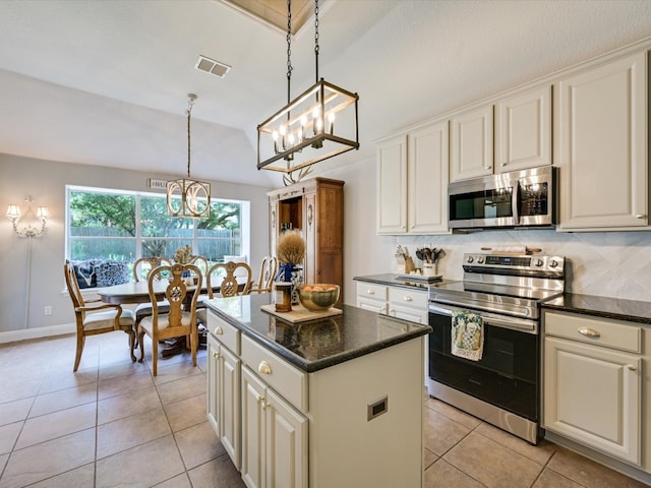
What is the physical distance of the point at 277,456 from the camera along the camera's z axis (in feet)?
4.09

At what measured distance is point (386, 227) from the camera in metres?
3.46

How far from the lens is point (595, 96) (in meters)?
1.94

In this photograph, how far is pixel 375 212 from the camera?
160 inches

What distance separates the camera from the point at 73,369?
3.15 m

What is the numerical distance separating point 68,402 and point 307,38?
3.84 metres

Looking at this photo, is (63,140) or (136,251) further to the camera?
(136,251)

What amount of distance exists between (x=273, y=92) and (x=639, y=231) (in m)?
3.68

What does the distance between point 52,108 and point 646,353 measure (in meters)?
6.09

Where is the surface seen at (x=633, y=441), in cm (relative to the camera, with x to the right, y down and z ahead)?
(174, 112, 165)

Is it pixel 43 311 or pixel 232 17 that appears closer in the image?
pixel 232 17

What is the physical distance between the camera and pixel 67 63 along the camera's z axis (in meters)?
3.05

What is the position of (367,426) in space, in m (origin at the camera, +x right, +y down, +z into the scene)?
(0.18, 0.76, 1.21)

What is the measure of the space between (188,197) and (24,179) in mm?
2546

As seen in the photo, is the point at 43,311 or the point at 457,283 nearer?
the point at 457,283

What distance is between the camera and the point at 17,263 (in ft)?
13.5

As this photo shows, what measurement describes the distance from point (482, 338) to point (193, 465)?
216 cm

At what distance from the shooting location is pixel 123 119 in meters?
4.12

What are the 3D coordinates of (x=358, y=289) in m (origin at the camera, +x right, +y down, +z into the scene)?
(0.38, 0.53, 3.39)

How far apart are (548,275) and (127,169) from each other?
231 inches

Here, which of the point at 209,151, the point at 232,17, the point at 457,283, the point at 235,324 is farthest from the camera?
the point at 209,151

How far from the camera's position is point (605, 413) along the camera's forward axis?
5.70 ft

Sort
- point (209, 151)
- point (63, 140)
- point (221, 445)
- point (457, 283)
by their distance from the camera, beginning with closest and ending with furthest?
point (221, 445), point (457, 283), point (63, 140), point (209, 151)
